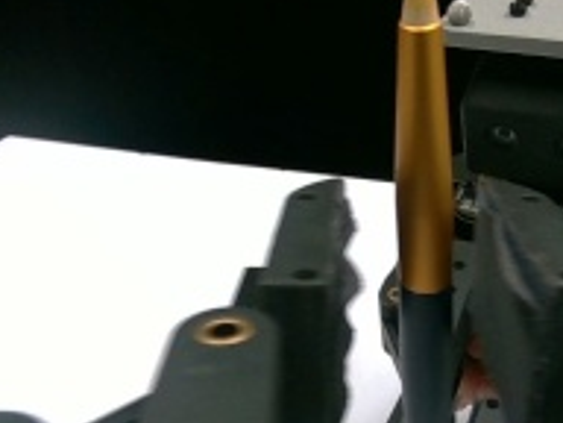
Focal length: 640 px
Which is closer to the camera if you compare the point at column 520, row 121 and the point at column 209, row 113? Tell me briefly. Should be the point at column 520, row 121.
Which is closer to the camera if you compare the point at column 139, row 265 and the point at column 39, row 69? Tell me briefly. Should be the point at column 139, row 265.
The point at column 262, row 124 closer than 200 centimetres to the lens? yes
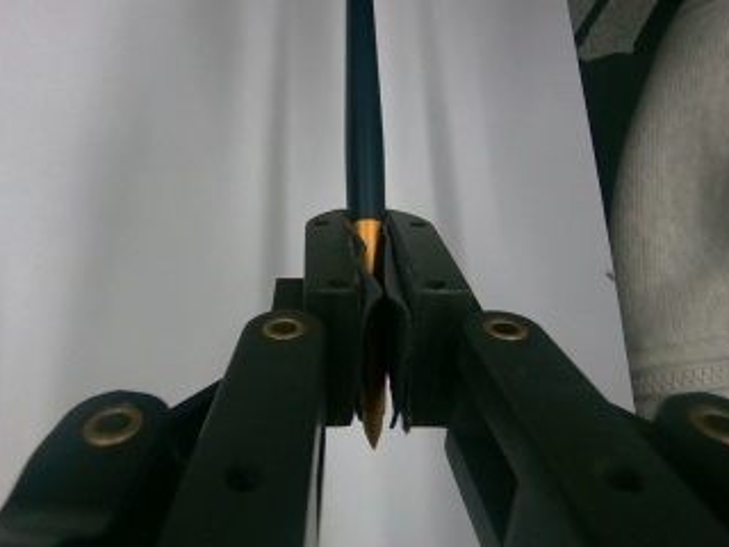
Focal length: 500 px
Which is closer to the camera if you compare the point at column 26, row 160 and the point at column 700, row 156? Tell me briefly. Should be the point at column 26, row 160.
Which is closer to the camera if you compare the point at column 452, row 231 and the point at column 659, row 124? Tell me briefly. Should be the point at column 452, row 231.
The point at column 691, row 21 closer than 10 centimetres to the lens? no
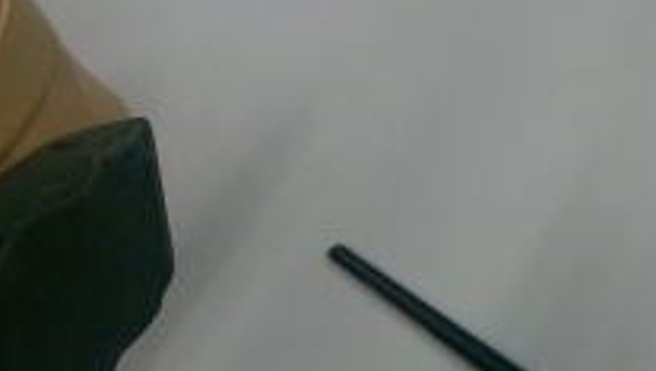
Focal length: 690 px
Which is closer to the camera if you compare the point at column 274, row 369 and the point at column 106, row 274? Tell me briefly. Should be the point at column 106, row 274.
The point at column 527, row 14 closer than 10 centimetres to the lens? no
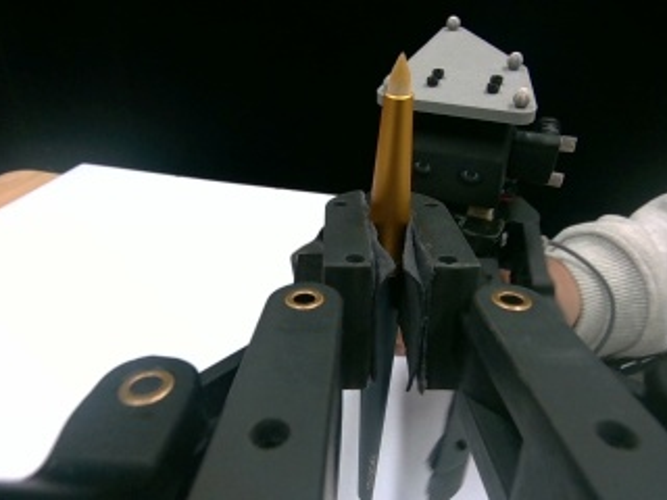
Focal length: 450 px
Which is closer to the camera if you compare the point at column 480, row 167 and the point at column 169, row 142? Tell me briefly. Should be the point at column 480, row 167.
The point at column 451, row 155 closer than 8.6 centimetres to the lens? no
